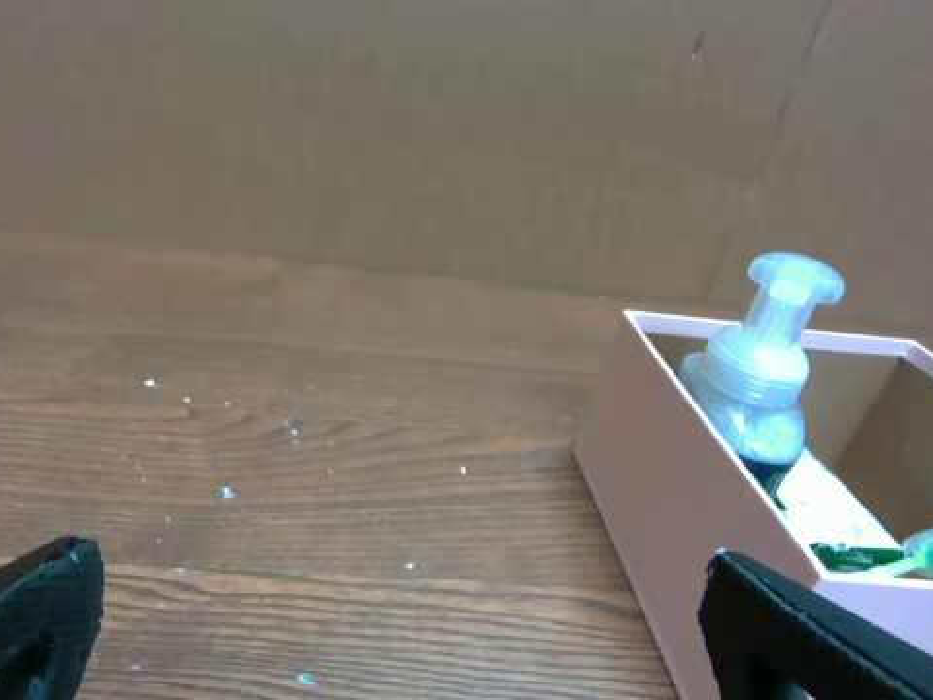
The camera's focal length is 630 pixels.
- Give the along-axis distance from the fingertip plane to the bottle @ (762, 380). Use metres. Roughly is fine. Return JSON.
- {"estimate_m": 0.17}
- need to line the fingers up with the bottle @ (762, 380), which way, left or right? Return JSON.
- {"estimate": "right"}
